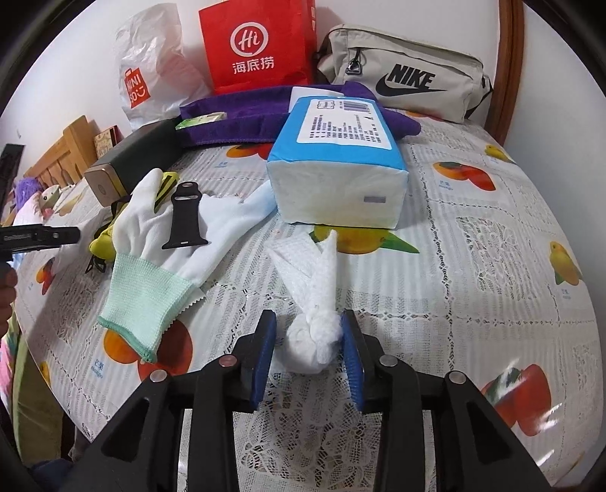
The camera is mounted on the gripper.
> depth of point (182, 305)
5.1 inches
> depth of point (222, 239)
6.1 inches
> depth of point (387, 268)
5.7 inches
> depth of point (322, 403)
3.8 inches
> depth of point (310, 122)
6.4 inches
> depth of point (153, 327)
4.4 inches
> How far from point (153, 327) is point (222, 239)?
3.0 inches
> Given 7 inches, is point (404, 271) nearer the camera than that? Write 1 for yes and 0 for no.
1
